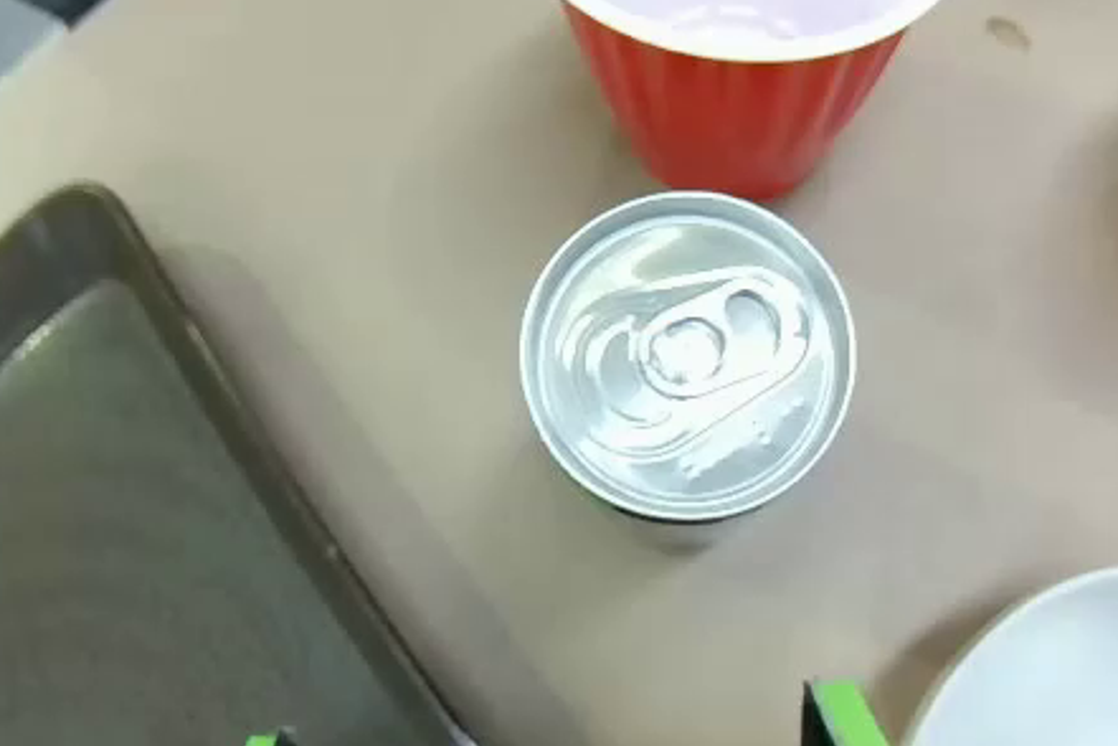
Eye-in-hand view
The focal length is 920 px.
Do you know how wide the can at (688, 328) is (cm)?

Around 5.0 centimetres across.

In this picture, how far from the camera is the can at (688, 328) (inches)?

It's about 5.2 inches away.

